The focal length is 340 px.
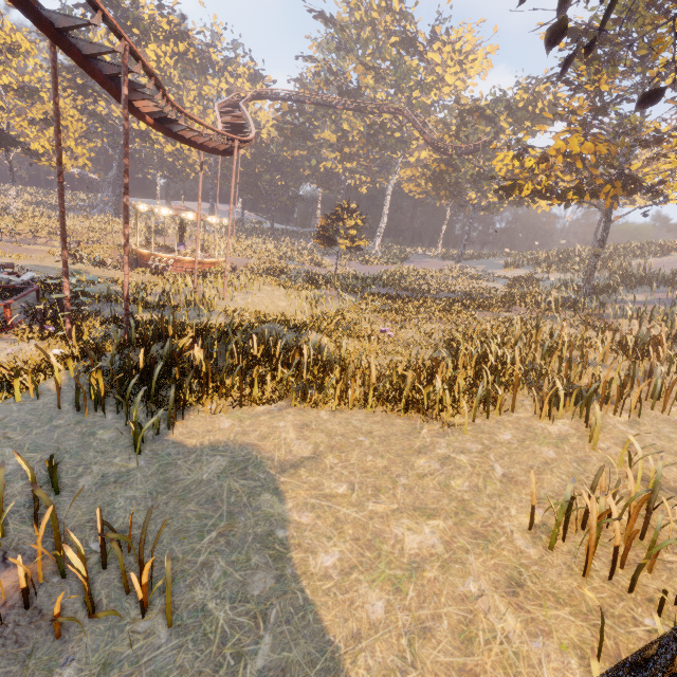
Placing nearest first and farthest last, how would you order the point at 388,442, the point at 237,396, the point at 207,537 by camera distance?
the point at 207,537, the point at 388,442, the point at 237,396

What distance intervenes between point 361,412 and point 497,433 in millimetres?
3329

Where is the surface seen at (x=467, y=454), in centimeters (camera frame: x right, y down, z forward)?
(272, 245, 717)

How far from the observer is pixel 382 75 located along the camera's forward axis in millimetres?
49062

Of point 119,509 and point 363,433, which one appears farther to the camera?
point 363,433

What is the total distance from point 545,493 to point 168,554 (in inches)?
238

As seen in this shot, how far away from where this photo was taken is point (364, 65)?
1847 inches

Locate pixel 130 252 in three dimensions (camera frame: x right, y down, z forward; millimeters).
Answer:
(-19372, -8035, 31547)

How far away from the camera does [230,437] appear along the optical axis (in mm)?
7469

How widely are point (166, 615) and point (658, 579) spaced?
624 cm

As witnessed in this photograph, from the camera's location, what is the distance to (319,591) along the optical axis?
4379 mm

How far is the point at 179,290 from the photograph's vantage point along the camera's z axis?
22.4 meters

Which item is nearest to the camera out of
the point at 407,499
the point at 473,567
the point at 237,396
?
the point at 473,567

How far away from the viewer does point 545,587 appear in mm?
4422

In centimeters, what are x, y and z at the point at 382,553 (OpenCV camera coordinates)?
(64, 313, 491)

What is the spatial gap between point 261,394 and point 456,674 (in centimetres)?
712

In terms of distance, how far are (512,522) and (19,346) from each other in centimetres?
1487

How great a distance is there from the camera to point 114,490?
18.6 ft

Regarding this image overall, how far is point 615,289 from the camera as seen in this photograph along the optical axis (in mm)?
23641

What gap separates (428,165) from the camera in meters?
50.4

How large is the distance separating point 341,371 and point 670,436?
807cm

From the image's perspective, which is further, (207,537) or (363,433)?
(363,433)
